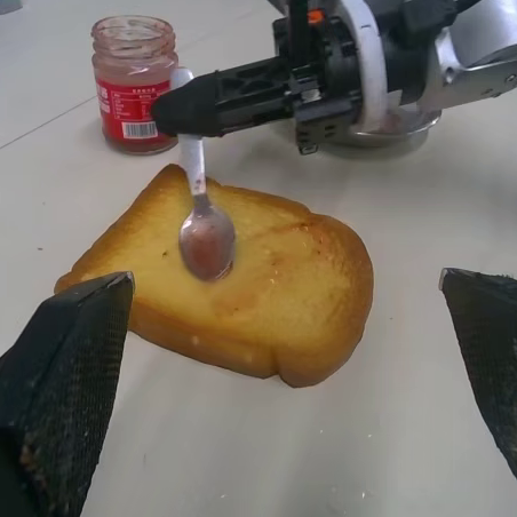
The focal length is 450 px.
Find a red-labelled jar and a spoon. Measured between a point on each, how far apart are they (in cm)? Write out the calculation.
Red-labelled jar: at (133, 60), depth ≈ 28.6 cm
Spoon: at (207, 231), depth ≈ 22.2 cm
Difference across the image ≈ 12.4 cm
Depth difference = 28.6 - 22.2 = 6.4 cm
Total distance = √(difference across the image² + depth difference²) = √(12.4² + 6.4²) = 14.0 cm
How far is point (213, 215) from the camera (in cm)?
22.8
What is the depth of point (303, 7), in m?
0.20
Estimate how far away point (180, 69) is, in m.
0.25
